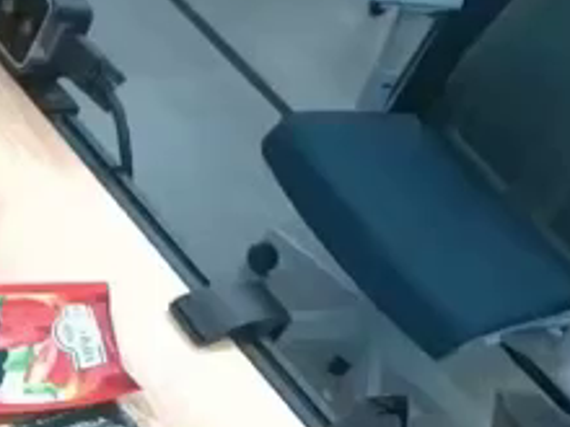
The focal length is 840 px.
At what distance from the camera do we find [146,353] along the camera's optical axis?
347 millimetres

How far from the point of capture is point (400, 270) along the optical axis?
31.41 inches

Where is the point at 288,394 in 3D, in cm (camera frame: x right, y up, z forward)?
(0.2, -8.0, 36.5)

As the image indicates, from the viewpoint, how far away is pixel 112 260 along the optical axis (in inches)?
15.11

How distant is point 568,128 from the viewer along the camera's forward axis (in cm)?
96.5

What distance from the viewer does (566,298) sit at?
90.3cm

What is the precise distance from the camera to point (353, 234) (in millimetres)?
837

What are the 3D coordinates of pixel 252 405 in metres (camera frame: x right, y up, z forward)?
(-0.013, -0.081, 0.351)

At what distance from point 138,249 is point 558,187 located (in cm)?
68.8

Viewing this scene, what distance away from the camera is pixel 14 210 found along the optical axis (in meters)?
0.38

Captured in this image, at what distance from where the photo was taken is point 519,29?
1030 mm

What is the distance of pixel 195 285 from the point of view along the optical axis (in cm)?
39.9

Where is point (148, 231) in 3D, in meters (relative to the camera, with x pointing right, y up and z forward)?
(-0.064, -0.009, 0.412)
